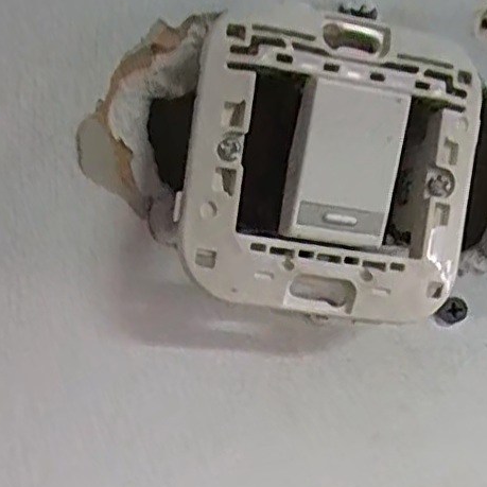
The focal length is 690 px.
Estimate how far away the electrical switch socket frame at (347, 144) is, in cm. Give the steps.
Edges: (353, 15), (305, 315)
Physical size ≈ 7.0 cm
Apparent size = √((353 - 305)² + (315 - 15)²) = 304 px
Depth = focal length · physical size / apparent size = 690 · 7.0 / 304 = 15.9 cm
